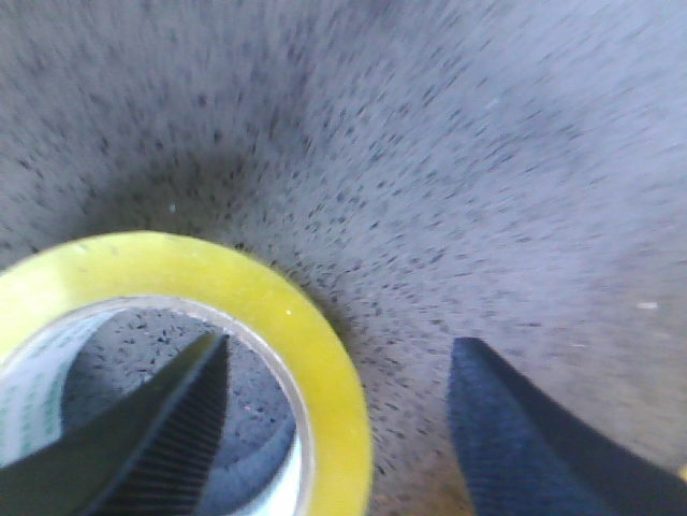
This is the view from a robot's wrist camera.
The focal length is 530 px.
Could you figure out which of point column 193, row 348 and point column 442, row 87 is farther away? point column 442, row 87
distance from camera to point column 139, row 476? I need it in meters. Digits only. 0.073
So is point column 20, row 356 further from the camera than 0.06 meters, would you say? yes
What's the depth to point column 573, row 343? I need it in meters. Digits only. 0.184
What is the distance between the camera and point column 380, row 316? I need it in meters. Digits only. 0.181
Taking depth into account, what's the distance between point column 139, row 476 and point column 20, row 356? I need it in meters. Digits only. 0.082
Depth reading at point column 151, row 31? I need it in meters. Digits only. 0.176
